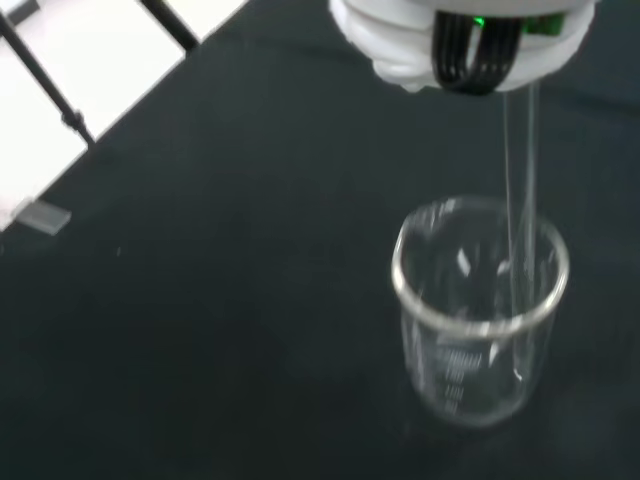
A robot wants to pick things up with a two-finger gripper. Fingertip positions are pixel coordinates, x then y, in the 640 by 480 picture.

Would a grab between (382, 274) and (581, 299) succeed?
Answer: Yes

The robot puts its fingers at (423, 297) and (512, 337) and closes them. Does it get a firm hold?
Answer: No

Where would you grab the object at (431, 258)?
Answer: [[373, 290], [587, 308]]

